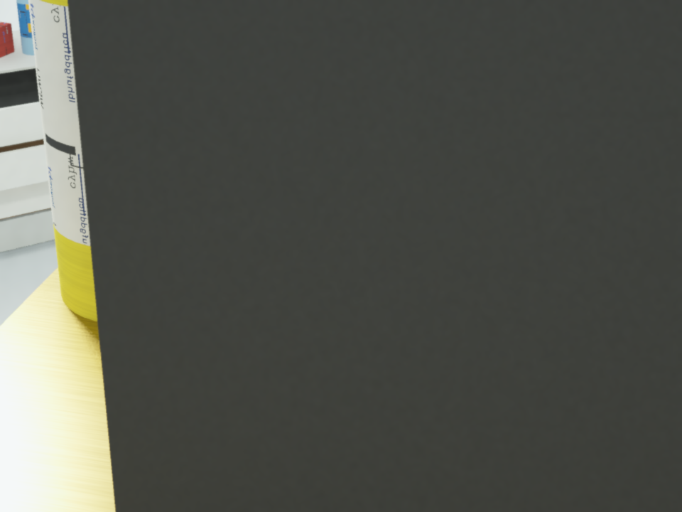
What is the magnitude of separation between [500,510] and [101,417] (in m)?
0.182

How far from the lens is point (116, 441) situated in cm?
36.4

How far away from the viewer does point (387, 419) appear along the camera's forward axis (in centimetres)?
33.5

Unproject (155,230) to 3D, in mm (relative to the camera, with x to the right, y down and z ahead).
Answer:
(-55, -8, 324)

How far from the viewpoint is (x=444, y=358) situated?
32.1 centimetres

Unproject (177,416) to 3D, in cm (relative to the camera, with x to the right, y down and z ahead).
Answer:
(-5.3, 5.2, 35.3)

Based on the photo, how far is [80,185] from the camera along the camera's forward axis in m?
0.484

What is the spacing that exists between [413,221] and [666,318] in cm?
7.5

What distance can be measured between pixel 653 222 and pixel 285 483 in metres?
0.147

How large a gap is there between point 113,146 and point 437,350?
0.112 meters

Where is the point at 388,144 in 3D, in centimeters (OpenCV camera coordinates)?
(1.3, -3.0, 29.5)

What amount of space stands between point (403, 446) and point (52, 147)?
0.236 m

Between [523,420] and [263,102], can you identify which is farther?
[523,420]

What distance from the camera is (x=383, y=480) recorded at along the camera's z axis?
346mm

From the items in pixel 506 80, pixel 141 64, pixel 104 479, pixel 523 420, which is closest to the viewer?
pixel 506 80

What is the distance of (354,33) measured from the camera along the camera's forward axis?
0.930ft

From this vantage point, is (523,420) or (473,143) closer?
(473,143)

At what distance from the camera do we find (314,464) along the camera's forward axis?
350 mm

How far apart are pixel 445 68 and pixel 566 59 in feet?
0.101

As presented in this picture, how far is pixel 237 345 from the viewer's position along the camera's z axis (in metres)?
0.336

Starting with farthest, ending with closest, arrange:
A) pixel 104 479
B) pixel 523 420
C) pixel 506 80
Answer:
1. pixel 104 479
2. pixel 523 420
3. pixel 506 80

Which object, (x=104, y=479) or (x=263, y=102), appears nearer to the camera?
(x=263, y=102)

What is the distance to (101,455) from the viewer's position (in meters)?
0.424
